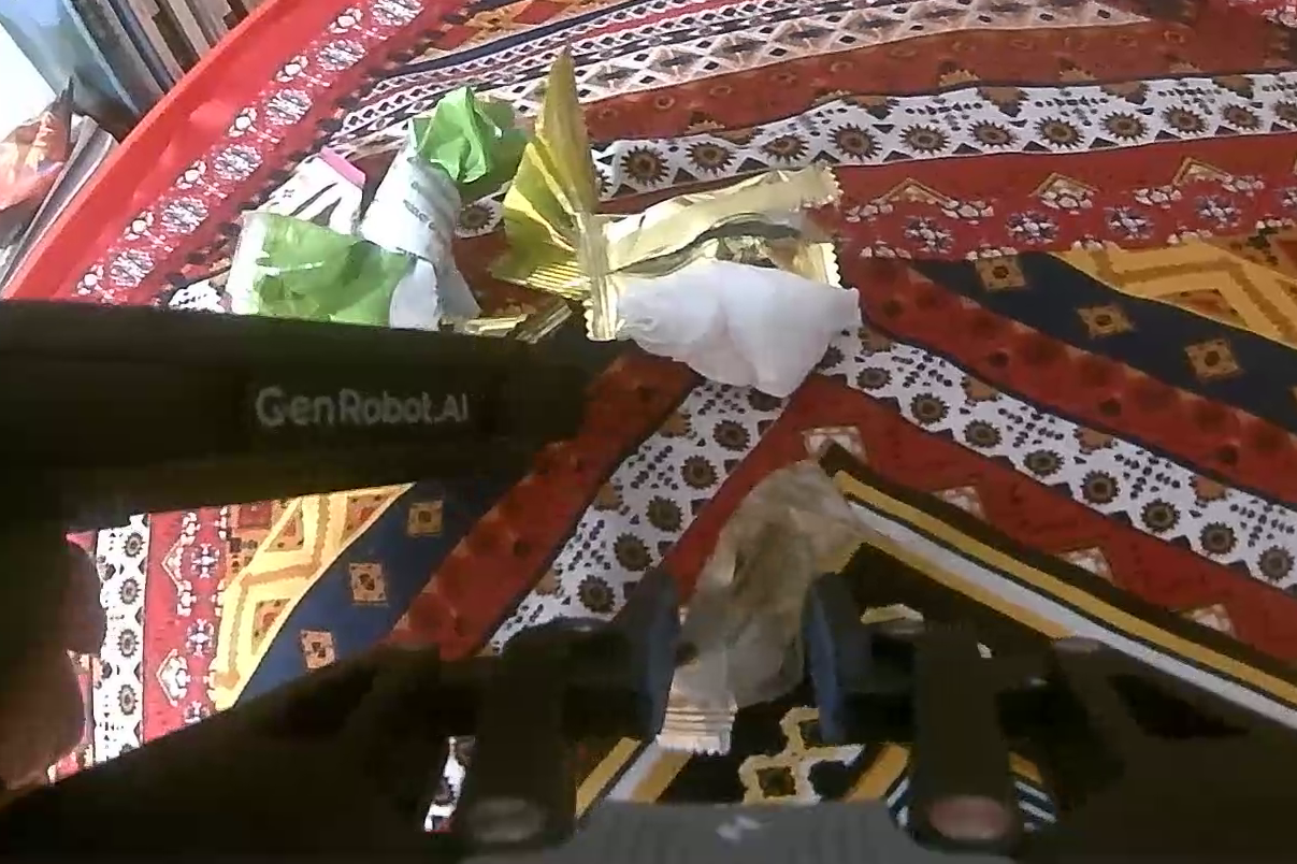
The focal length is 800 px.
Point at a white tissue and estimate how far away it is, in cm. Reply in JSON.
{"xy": [746, 326], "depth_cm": 19.6}
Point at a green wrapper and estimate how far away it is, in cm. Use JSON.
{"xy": [471, 135], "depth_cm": 22.2}
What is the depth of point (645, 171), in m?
0.261
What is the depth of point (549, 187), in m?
0.232
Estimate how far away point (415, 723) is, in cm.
7.4
